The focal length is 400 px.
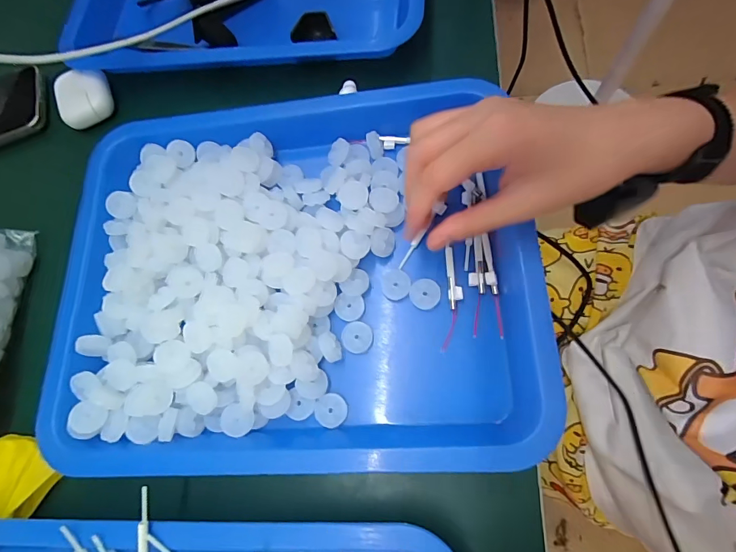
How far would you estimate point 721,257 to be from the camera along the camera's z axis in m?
0.333

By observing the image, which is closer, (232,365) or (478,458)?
(478,458)

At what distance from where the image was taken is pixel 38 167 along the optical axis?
375 mm

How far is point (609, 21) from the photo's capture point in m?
1.227

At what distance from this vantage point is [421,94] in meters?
0.294

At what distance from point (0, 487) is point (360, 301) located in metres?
0.260

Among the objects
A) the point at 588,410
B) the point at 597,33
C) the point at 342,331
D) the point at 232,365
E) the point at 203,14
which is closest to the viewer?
the point at 232,365

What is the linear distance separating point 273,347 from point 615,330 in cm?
34.0

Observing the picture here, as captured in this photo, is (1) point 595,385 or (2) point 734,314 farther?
(1) point 595,385

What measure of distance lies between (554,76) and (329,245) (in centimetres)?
121.2

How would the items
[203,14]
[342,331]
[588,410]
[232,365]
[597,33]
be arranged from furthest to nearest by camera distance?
[597,33] → [588,410] → [203,14] → [342,331] → [232,365]

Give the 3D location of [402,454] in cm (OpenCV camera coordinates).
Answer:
(2.0, 10.1, 22.7)

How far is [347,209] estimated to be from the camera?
283 mm

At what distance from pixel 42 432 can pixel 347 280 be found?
220 mm

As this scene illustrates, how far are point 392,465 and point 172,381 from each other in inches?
5.81

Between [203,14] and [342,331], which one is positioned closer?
[342,331]

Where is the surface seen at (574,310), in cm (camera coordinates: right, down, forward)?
(21.4, 3.6, 41.7)

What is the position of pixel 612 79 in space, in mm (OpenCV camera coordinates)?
(631, -509, 1037)

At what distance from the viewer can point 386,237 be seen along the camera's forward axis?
0.930ft

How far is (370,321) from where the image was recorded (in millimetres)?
282

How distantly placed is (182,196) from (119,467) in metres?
0.184

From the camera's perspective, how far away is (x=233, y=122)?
314 mm

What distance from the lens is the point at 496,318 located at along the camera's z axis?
0.269m
